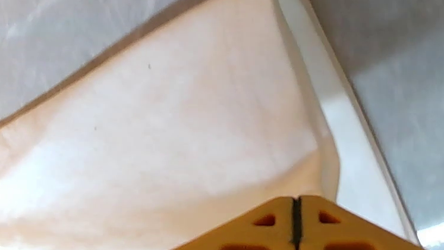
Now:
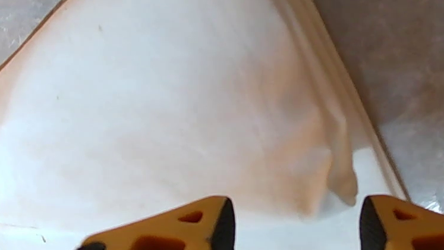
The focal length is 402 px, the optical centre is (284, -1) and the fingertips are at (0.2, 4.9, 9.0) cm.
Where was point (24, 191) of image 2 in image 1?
[32, 214]
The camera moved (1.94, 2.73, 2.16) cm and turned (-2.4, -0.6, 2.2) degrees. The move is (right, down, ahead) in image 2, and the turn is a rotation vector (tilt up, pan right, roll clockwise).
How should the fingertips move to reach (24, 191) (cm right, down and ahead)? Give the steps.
Same point in image 1: (32, 214)
Lens distortion: too large to triangulate
Depth ≈ 19.8 cm
Right of the camera ≈ -17.6 cm
Down from the camera ≈ 12.9 cm
Offset = (right, down, depth) − fingertips = (-17.6, 12.9, 19.8) − (0.2, 4.9, 9.0) = (-17.8, 8.0, 10.8) cm
Is that point where the fingertips would close? no
